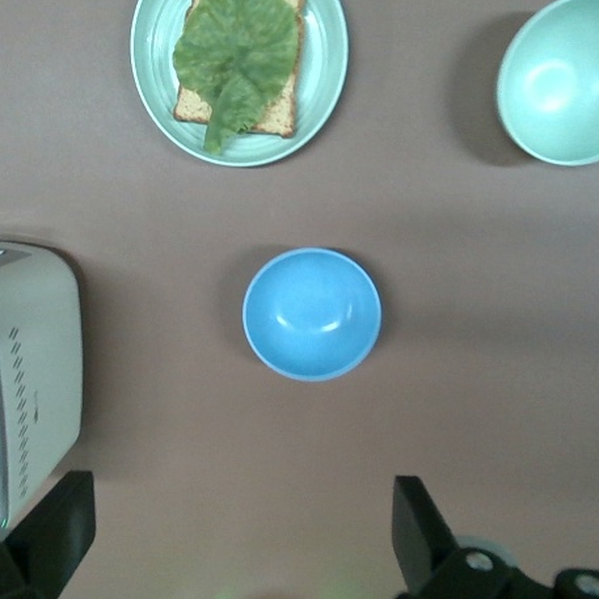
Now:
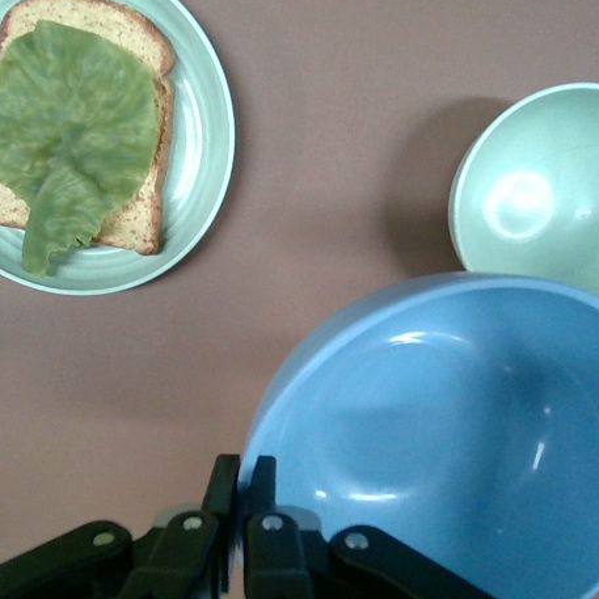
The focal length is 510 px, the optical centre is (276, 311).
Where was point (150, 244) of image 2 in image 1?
[289, 128]
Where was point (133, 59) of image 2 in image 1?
[280, 0]
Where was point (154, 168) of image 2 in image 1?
[292, 75]
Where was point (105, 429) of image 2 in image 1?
[252, 269]
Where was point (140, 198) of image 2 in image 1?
[283, 97]
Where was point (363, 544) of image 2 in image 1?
on the gripper
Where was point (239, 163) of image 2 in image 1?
[346, 71]
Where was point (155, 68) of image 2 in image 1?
[294, 6]
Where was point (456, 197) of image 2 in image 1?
[500, 78]
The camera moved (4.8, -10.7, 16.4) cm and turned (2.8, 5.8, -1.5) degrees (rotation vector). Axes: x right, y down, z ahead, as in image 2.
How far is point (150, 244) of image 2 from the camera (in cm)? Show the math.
Same point in image 1: (289, 128)
Lens distortion: small
Without the rotation = (289, 128) rotated by (-2.8, -5.8, 1.5) degrees = (242, 155)
Disparity in x = 242 − 150 = 92 px
Pixels from centre = 242 − 276 = -34 px
Depth = (focal length × move right − pixels from centre × move ahead) ÷ disparity = (510 × 4.8 − (-34) × 16.4) ÷ 92 = (2448 − (-557.6)) ÷ 92 = 3005.6 ÷ 92 = 32.7 cm
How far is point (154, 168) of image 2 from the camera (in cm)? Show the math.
Same point in image 1: (292, 75)
Lens distortion: small
Without the rotation = (292, 75) rotated by (-2.8, -5.8, 1.5) degrees = (246, 104)
Disparity in x = 246 − 154 = 92 px
Pixels from centre = 246 − 276 = -30 px
Depth = (focal length × move right − pixels from centre × move ahead) ÷ disparity = (510 × 4.8 − (-30) × 16.4) ÷ 92 = (2448 − (-492)) ÷ 92 = 2940 ÷ 92 = 32.0 cm
